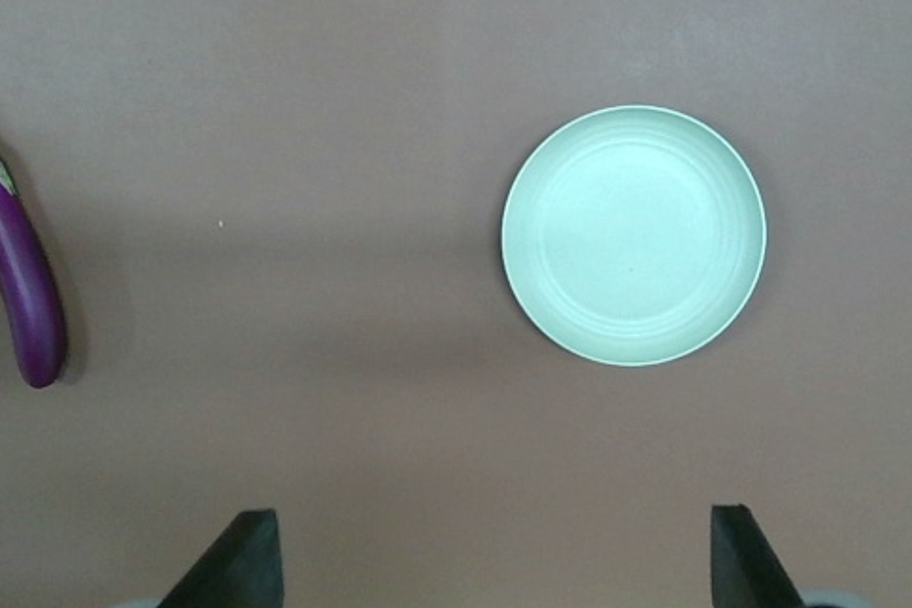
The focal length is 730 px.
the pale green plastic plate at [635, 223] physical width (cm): 22.3
